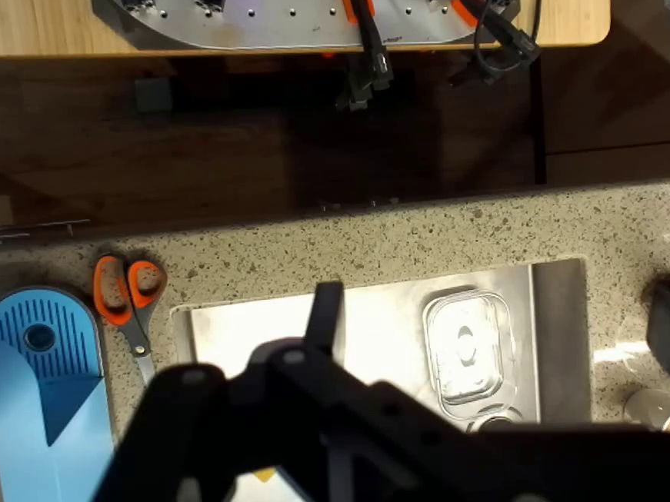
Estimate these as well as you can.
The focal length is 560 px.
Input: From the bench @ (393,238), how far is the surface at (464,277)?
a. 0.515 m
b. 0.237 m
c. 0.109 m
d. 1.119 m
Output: b. 0.237 m
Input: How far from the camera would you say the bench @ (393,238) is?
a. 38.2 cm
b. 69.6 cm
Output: b. 69.6 cm
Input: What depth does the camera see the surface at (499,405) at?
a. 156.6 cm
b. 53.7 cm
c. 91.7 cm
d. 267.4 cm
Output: c. 91.7 cm
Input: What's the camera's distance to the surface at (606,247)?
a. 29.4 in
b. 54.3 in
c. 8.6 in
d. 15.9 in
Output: a. 29.4 in
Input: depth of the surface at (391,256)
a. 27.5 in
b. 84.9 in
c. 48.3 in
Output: a. 27.5 in
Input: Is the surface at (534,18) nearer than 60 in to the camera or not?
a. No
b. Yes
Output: b. Yes
